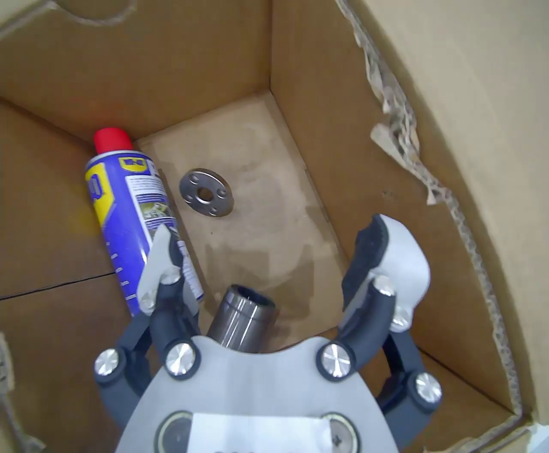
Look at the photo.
Does the spot at pixel (486, 178) sit beyond the 30 mm mark from the camera? Write 1 for yes and 0 for no. -> 1
Does the red cap near (113, 141) sit beyond the 120 mm mark from the camera? Write 1 for yes and 0 for no. -> 1
Does the round metal flange near (206, 193) sit beyond the 90 mm mark from the camera? Write 1 for yes and 0 for no. -> 1
Does the spot at pixel (85, 34) sit beyond the 90 mm mark from the camera? Write 1 for yes and 0 for no. -> 1
Does the spot at pixel (364, 275) sit beyond the 180 mm mark from the camera? Write 1 for yes and 0 for no. -> 0
Does the spot at pixel (134, 241) sit beyond the 330 mm mark from the camera? Write 1 for yes and 0 for no. -> 0
What depth does the camera see the spot at pixel (291, 117) at? -> About 221 mm.
